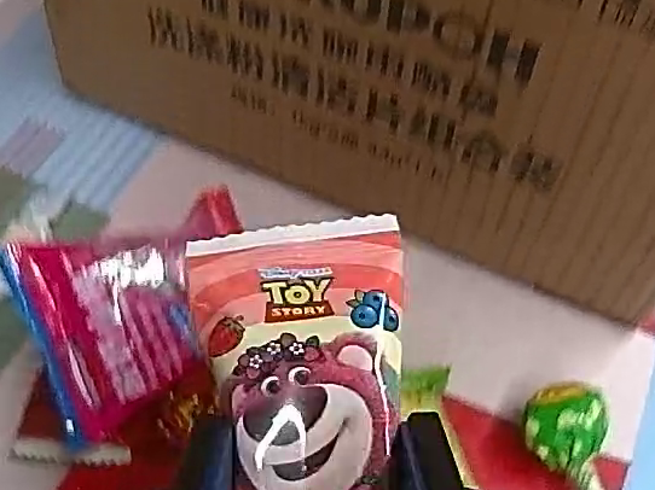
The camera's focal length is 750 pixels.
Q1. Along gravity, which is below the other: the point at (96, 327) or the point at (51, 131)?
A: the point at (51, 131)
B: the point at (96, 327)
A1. A

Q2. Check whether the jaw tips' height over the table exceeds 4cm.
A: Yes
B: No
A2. A

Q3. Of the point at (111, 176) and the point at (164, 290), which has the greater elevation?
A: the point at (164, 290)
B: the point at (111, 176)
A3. A

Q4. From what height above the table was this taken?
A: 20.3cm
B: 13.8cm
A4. A

